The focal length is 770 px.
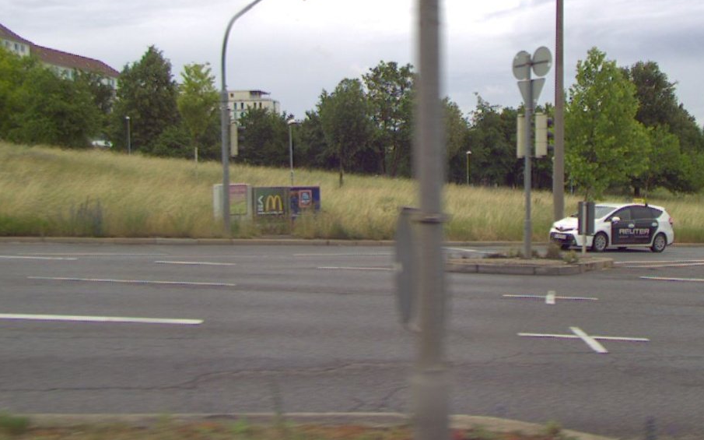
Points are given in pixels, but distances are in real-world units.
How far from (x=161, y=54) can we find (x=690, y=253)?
6597cm

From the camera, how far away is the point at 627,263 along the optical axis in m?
16.5

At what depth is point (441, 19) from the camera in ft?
9.35

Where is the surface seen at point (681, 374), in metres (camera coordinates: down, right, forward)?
(1.27, 2.83, 6.53)

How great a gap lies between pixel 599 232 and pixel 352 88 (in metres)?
25.1

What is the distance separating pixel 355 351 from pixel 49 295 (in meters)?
4.25

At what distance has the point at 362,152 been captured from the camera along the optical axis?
73822 millimetres

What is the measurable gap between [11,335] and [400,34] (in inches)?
226

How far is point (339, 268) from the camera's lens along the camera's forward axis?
13.6 m

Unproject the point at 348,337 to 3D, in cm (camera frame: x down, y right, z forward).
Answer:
(110, -3, 745)

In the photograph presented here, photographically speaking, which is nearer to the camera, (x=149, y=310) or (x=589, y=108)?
(x=149, y=310)

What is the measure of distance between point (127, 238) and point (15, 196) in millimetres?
3885

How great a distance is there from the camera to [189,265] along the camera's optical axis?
12899 mm

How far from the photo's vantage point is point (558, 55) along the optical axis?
28203 mm

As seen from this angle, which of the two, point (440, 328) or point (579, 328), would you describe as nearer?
point (440, 328)

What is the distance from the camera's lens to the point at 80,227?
19396 millimetres

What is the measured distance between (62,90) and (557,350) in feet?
170

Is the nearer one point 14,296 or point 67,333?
point 67,333

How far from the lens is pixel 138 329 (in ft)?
24.6

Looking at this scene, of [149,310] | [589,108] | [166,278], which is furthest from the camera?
[589,108]

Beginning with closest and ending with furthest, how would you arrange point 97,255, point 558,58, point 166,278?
point 166,278 → point 97,255 → point 558,58

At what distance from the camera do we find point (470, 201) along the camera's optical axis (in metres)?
30.6

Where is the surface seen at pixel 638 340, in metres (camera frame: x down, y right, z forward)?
(1.22, 3.03, 8.04)
